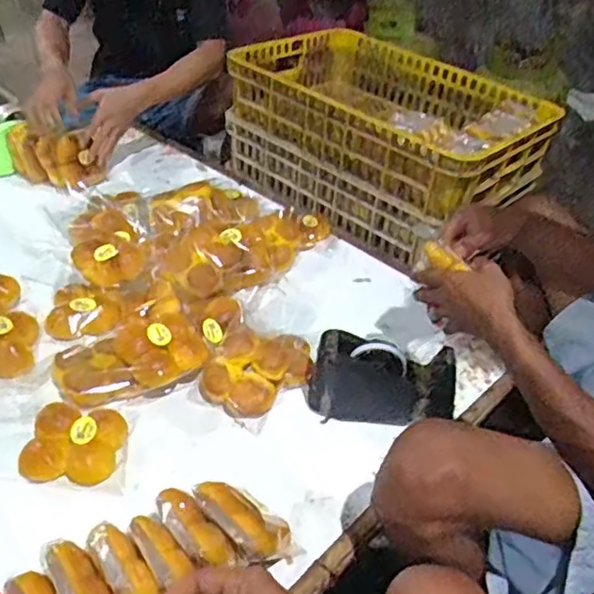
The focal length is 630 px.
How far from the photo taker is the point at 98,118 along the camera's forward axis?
134.7cm

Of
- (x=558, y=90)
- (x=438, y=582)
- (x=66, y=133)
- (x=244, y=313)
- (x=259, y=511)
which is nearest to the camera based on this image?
(x=438, y=582)

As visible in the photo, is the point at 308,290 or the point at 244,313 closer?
the point at 244,313

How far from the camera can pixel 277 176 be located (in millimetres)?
1411

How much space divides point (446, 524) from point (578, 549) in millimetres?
160

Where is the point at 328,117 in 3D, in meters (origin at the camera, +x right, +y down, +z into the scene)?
(0.063, -0.360, 1.259)

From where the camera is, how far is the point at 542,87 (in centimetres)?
187.6

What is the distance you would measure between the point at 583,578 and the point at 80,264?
2.700 feet

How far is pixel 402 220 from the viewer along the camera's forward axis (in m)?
1.210

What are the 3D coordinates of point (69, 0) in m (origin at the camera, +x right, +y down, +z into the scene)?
(-0.566, -0.736, 1.558)

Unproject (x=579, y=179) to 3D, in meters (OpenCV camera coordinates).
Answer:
(1.111, -0.462, 2.469)

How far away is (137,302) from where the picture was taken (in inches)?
40.10

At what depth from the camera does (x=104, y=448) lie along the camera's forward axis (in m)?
0.790

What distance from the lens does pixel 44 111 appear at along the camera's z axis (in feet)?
4.229

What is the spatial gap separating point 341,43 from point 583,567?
1331 mm

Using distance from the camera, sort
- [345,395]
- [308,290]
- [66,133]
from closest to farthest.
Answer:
[345,395]
[308,290]
[66,133]

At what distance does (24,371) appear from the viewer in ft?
2.940

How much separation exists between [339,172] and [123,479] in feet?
2.514

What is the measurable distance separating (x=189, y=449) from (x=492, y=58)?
5.431 feet

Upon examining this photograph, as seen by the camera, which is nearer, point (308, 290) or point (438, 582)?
point (438, 582)

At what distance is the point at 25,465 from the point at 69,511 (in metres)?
0.089

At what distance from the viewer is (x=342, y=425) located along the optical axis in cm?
90.5

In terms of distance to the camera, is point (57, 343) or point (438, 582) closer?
point (438, 582)
